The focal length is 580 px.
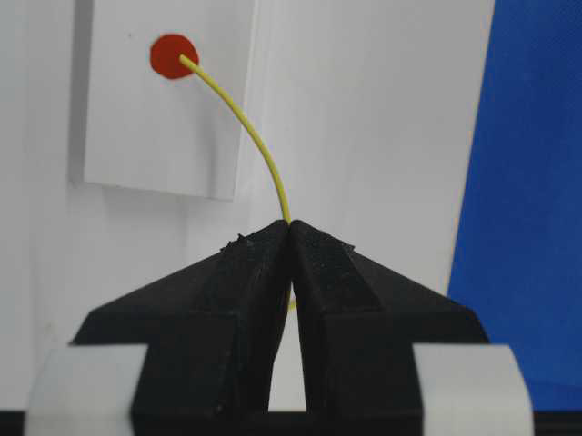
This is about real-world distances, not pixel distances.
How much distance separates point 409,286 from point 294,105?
0.143m

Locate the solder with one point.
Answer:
(246, 126)

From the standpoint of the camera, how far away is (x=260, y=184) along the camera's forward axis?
229 mm

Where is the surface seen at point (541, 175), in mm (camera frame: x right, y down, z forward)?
(106, -16, 234)

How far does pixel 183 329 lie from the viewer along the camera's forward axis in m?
0.073

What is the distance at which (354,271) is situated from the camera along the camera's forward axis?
0.103 m

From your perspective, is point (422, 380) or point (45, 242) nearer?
point (422, 380)

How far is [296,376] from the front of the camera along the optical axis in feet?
0.819

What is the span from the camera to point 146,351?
0.229ft

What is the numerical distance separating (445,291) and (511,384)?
0.182m

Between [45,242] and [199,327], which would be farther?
[45,242]

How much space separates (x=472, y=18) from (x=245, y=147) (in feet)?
0.326

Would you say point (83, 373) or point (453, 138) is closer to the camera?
point (83, 373)

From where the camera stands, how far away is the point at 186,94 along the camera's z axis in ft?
0.662

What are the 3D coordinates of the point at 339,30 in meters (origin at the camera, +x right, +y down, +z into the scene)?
(0.022, -0.070, 0.219)

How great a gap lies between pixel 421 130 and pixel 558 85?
5.7 centimetres

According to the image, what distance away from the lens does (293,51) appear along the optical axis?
0.220 m

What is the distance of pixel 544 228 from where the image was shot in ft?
0.785
